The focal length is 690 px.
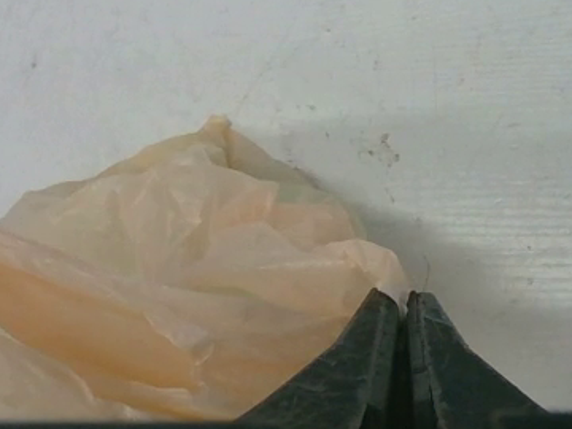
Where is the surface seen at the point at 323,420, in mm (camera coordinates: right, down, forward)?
(4, 23, 79)

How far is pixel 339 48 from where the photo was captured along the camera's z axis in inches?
13.37

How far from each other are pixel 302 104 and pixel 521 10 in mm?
114

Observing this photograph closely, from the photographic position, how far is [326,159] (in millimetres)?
333

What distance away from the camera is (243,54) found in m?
0.368

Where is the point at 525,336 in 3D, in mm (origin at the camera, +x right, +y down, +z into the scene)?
(99, 50, 273)

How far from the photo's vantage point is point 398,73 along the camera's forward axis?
0.321 metres

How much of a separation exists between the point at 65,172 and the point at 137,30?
0.293 feet

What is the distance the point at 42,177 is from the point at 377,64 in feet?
0.697

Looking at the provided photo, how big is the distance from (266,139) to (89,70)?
12.9 cm

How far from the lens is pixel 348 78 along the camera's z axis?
33.4 centimetres

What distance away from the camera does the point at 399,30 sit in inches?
12.75

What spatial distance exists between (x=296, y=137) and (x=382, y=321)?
0.233 meters

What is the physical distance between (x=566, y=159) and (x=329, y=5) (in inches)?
5.65

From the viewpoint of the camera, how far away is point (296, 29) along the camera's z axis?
354 millimetres

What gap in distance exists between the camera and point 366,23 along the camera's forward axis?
1.096 feet

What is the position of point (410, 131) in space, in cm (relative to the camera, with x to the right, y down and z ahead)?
(5.8, -3.9, 31.4)

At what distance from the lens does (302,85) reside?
1.139 feet
